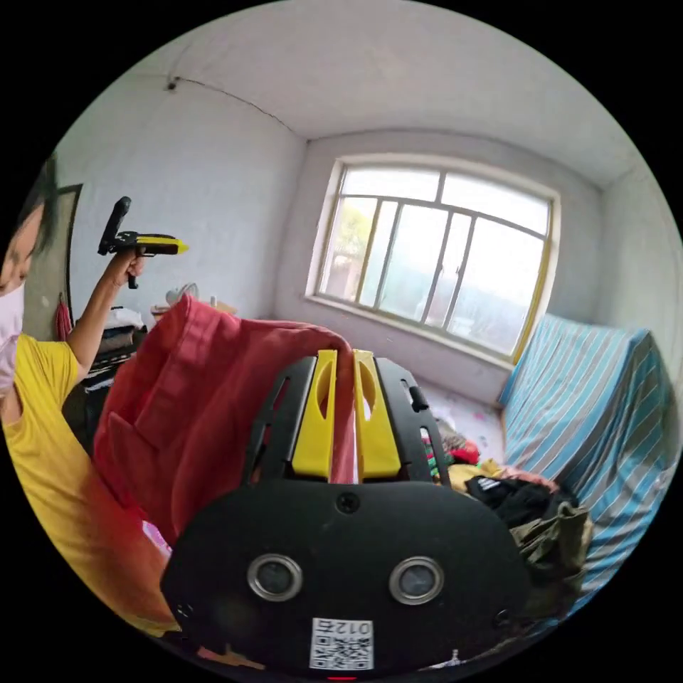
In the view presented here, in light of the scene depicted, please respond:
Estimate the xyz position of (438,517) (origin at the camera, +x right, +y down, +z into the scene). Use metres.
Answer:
(0.026, 0.045, 0.038)

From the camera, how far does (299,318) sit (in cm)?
241.5

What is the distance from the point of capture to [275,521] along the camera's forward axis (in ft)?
0.126

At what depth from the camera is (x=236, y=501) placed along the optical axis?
1.63 inches

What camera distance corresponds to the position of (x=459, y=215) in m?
1.485

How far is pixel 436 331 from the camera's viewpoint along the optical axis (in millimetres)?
1876

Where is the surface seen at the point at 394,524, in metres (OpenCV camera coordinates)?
(0.013, 0.045, 0.038)

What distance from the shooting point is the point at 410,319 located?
1976 millimetres

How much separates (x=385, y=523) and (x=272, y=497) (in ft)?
0.102

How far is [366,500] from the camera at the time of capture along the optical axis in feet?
0.147

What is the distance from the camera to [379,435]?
69 mm

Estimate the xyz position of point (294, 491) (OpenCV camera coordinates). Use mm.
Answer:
(-14, 39, 46)

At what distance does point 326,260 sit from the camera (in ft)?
7.554
